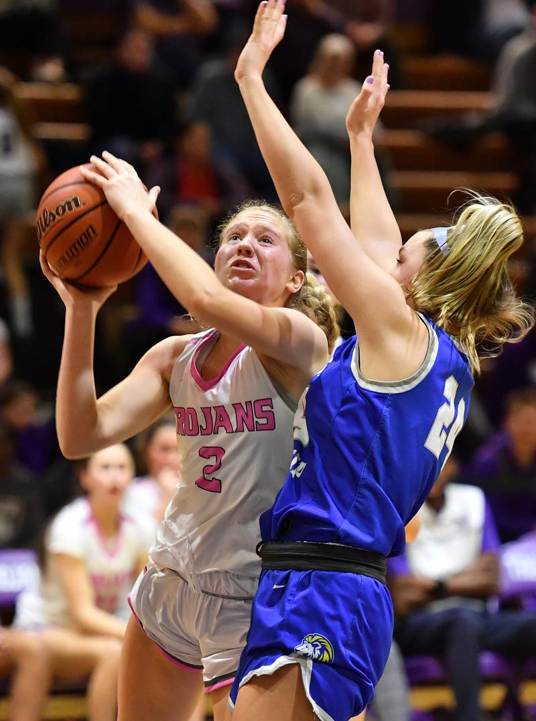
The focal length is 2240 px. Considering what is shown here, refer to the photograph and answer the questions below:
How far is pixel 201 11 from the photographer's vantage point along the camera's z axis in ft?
67.5

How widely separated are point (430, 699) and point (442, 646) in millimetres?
814

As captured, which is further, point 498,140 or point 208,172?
point 498,140

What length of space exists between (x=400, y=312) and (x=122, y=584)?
19.9 ft

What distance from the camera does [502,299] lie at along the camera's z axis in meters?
5.64

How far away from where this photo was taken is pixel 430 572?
12.4 meters

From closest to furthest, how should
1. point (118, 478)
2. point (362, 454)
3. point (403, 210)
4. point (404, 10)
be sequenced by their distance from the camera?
point (362, 454), point (118, 478), point (403, 210), point (404, 10)

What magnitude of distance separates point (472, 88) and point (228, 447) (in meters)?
17.6

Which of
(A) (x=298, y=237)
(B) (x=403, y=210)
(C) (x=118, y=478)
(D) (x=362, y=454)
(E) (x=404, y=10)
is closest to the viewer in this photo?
(D) (x=362, y=454)

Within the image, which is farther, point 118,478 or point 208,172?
point 208,172

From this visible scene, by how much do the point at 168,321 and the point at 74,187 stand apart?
30.2ft

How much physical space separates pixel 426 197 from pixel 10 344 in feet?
19.4

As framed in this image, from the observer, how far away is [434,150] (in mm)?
20844

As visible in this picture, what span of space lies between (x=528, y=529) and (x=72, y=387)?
7.84 metres

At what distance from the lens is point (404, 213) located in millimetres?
19844

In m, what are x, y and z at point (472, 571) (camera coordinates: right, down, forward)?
(1.11, 1.15, 12.20)

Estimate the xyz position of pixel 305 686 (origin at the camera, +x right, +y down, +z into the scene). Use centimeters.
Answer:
(8, 73, 504)

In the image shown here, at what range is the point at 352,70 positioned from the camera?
20656mm

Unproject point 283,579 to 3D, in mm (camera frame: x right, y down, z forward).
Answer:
(37, 514, 5262)

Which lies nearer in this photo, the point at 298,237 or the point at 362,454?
the point at 362,454

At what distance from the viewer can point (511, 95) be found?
19.0 metres

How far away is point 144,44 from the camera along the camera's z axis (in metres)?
18.1

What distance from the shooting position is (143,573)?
627 cm
